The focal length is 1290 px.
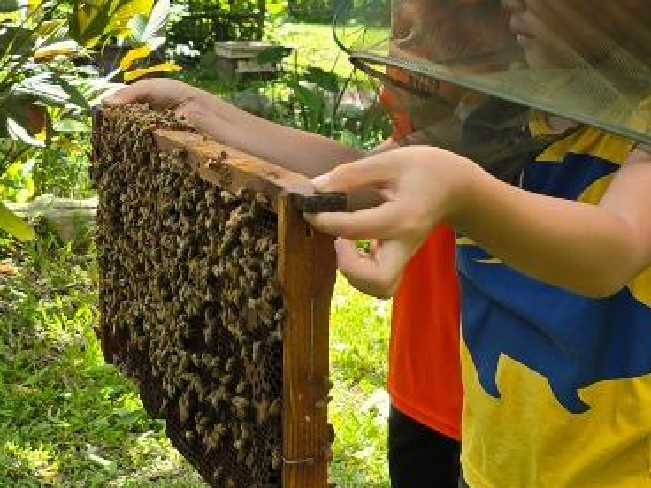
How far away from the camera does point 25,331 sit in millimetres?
4256

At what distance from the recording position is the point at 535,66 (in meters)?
1.24

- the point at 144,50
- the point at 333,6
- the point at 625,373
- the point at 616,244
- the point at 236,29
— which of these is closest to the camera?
the point at 616,244

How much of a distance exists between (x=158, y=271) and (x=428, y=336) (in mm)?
434

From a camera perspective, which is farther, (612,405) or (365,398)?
(365,398)

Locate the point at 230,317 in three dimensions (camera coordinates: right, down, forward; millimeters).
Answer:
(-106, 83, 1475)

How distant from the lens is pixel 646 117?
3.92ft

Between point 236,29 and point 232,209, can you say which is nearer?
point 232,209

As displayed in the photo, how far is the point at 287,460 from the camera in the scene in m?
1.32

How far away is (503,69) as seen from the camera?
1.26 meters

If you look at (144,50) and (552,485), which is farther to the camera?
(144,50)

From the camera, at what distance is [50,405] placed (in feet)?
12.8

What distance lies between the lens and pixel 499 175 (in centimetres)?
139

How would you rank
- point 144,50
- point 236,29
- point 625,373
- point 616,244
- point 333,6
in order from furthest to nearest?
point 236,29 > point 144,50 > point 333,6 > point 625,373 > point 616,244

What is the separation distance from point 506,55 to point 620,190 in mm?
185

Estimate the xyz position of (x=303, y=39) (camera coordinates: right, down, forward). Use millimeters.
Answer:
(-213, -1975, 12454)

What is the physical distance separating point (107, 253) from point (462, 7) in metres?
0.94

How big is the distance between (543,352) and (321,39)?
32.1 ft

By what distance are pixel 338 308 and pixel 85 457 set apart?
1328mm

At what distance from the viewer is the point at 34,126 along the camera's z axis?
152 inches

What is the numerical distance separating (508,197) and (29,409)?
3.00 m

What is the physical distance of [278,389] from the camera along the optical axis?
53.5 inches

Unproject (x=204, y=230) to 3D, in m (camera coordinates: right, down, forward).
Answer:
(-0.14, -0.02, 1.56)
